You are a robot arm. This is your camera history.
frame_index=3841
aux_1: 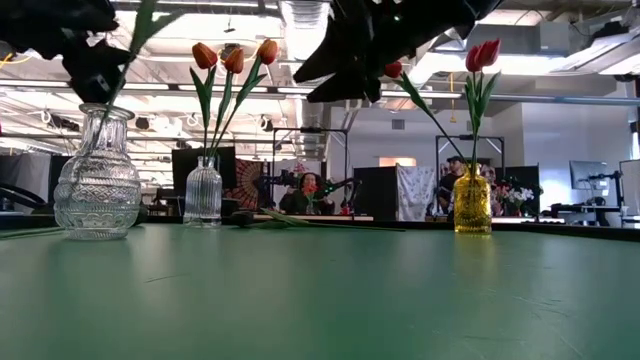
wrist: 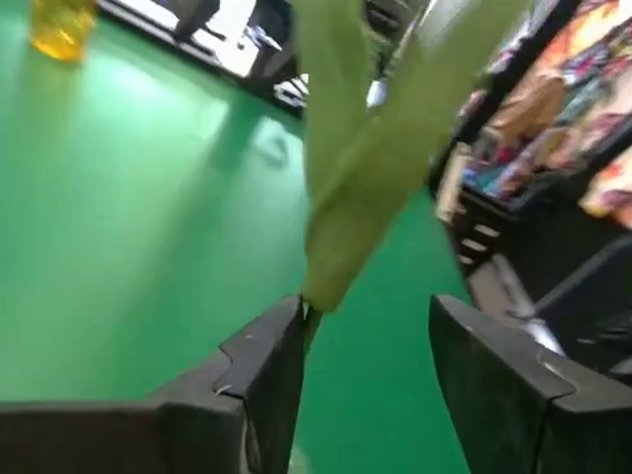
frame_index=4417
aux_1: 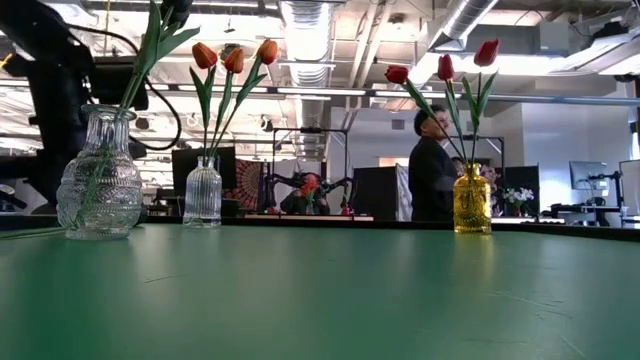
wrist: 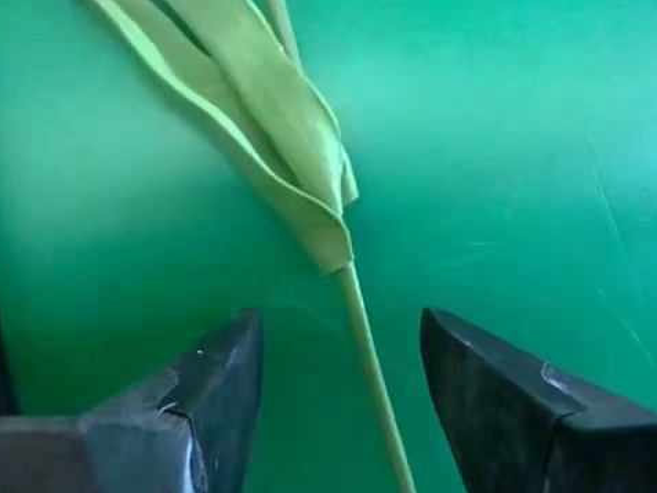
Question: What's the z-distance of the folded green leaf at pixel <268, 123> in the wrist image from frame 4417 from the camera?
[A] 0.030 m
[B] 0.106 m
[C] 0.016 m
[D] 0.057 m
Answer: B

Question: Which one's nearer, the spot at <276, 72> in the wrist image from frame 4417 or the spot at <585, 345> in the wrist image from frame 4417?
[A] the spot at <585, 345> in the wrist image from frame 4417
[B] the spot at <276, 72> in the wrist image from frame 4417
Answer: B

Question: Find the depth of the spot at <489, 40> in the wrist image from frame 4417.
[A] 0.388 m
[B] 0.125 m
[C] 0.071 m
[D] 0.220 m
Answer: B

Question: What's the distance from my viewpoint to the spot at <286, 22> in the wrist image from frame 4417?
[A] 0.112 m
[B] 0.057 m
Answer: A

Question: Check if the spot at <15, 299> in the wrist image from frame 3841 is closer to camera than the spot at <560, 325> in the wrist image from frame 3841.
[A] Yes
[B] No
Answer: A

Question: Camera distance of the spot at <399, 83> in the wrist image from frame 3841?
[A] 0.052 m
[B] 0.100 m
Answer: B

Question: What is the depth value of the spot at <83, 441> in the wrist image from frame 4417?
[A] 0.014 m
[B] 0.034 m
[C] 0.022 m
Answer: B

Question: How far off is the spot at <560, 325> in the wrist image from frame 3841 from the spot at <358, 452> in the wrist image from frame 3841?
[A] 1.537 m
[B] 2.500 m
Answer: B

